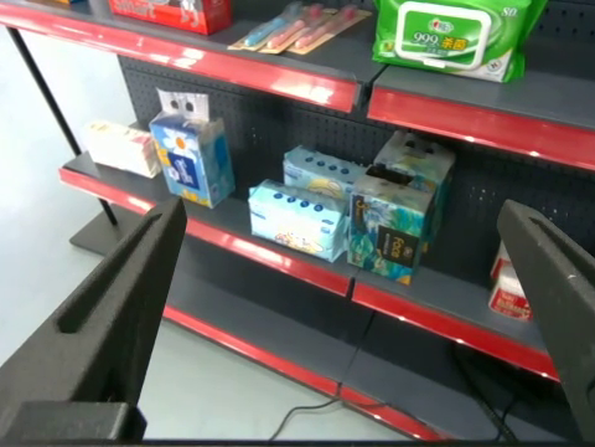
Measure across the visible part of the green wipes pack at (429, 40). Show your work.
Actual span ≈ 18.6 cm
Endpoints: (376, 40), (523, 40)
Span in pixels = 523 - 376 = 147 px
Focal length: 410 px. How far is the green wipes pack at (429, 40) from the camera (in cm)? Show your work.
Depth = focal length · actual span / span in pixels = 410 · 18.6 / 147 = 51.9 cm
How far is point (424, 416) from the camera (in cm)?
97.3
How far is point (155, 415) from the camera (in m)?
1.077
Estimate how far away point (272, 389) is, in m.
1.111
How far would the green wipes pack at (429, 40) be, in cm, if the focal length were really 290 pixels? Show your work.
Depth = focal length · actual span / span in pixels = 290 · 18.6 / 147 = 36.7 cm
